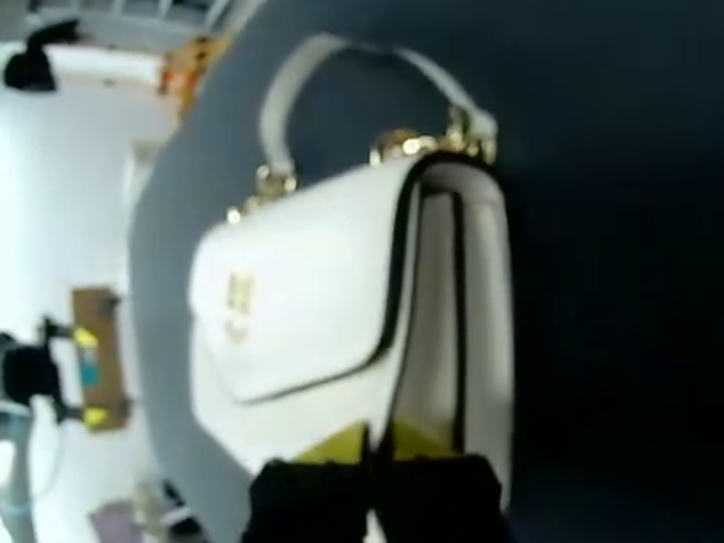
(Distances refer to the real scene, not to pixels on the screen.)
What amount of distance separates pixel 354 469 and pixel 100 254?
2878 mm

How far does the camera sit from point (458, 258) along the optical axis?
0.387 feet

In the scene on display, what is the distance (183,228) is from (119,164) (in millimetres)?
2612

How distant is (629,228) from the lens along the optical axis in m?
0.094

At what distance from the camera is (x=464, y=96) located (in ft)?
0.453

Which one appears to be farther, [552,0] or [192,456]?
[192,456]

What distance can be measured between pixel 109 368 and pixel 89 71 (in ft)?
7.510

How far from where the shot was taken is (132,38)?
2383 millimetres

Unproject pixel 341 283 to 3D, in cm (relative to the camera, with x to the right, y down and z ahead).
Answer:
(-0.6, 0.3, 11.4)

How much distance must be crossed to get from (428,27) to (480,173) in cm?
9.2

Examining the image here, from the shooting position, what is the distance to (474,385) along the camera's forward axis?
0.115 meters

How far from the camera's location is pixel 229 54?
36.1cm

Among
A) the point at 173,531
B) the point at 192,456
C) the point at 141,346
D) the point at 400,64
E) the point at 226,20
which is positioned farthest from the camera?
the point at 226,20

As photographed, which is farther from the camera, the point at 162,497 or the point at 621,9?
the point at 162,497

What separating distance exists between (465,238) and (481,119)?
0.050 m

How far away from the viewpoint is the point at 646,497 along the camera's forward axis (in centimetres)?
8.0

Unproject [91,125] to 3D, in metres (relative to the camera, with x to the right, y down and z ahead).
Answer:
(-2.070, -1.120, 2.181)

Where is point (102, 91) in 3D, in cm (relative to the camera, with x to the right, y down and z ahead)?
(-206.9, -143.0, 222.2)

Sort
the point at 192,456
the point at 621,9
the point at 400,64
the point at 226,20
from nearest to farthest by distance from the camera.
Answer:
1. the point at 621,9
2. the point at 400,64
3. the point at 192,456
4. the point at 226,20

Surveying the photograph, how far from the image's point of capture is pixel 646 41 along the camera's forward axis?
0.081 metres

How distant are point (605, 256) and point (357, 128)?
13.9 centimetres

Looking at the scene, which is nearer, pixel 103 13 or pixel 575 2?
pixel 575 2

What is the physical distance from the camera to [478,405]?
0.374ft
